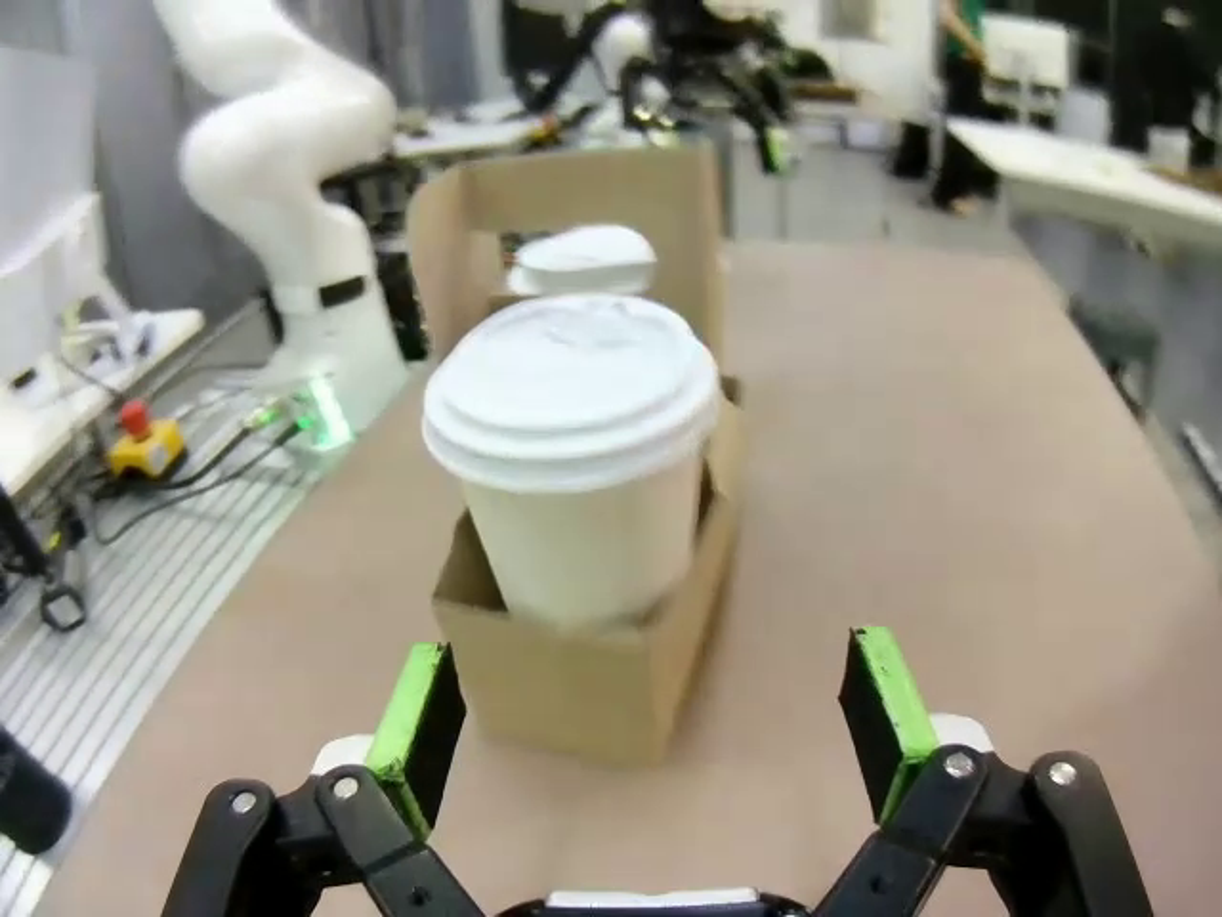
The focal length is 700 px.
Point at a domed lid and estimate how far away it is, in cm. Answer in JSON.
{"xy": [583, 390], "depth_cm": 18.3}
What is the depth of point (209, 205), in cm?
54.0
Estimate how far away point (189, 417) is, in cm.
85.3
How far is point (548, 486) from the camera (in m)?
0.180
